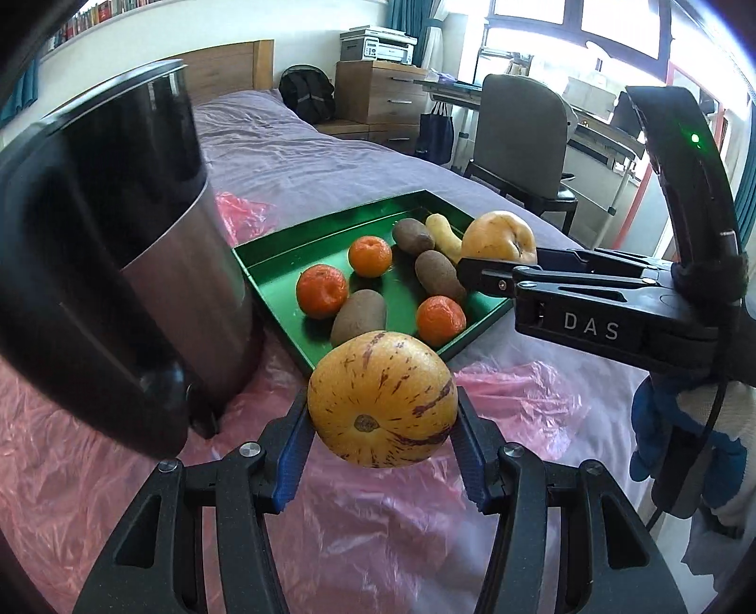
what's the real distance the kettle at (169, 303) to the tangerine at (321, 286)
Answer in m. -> About 0.133 m.
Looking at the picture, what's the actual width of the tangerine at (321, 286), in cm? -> About 4.5 cm.
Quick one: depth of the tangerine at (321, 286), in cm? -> About 24.2 cm.
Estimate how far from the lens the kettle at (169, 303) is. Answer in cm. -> About 12.6 cm.
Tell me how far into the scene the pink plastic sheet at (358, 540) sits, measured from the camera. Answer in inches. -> About 5.2 in.
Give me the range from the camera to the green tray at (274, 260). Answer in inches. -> About 12.3 in.
